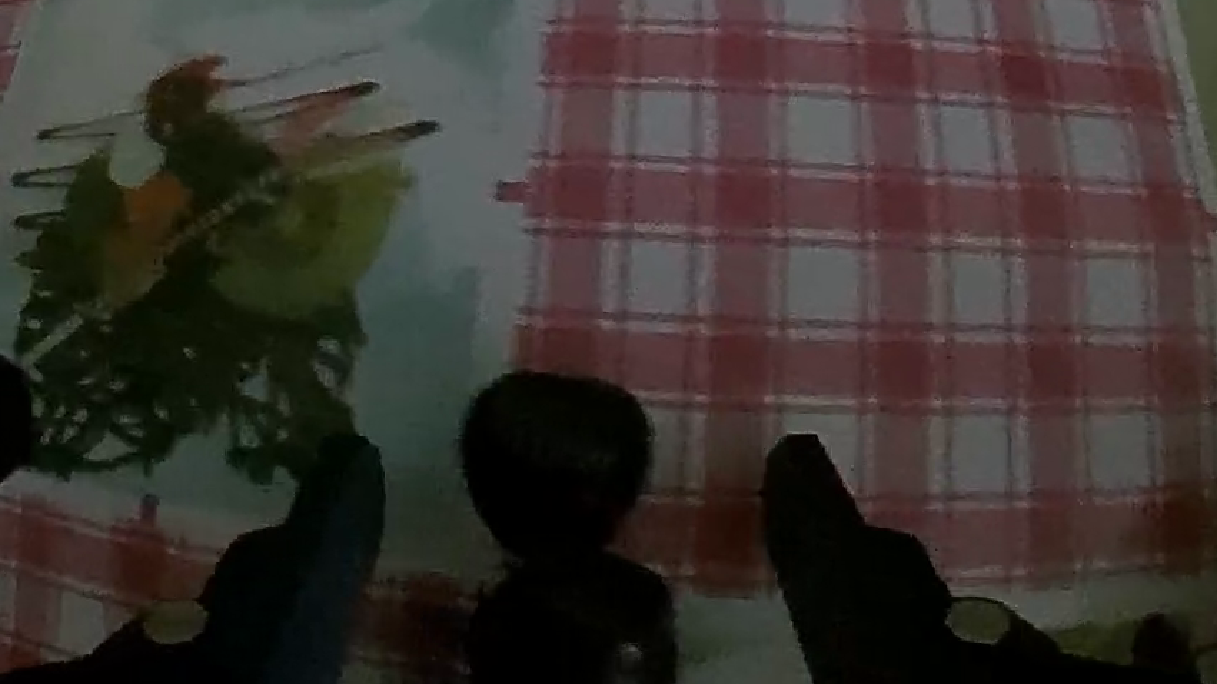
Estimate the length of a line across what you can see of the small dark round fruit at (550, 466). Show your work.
Real size ~ 2.5 cm
Opposite edges: (461, 456), (645, 478)
Size in the image = sqrt((645 - 461)**2 + (478 - 456)**2) = 185 px
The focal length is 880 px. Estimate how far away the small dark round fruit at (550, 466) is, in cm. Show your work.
Depth = focal length * real size / size in the image = 880 * 2.5 / 185 = 11.9 cm
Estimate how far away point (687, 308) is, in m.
0.136
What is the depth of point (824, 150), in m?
0.141
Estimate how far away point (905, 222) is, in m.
0.136
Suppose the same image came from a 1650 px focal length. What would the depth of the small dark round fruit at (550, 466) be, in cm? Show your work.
Depth = focal length * real size / size in the image = 1650 * 2.5 / 185 = 22.3 cm
